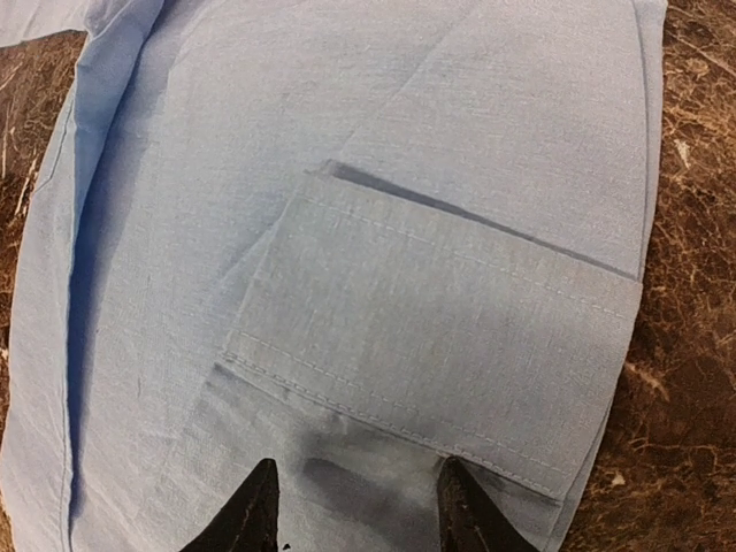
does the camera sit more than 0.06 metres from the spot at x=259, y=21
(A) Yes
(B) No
A
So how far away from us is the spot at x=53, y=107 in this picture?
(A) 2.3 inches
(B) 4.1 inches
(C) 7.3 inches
C
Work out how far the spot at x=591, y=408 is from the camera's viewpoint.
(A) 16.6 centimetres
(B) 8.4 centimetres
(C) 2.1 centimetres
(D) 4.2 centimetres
B
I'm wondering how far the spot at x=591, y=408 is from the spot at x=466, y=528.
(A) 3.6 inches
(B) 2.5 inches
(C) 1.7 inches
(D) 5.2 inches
C
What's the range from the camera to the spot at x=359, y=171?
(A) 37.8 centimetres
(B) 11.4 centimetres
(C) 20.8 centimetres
B
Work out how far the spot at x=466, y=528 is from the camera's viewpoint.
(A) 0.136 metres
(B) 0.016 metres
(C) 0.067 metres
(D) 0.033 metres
C
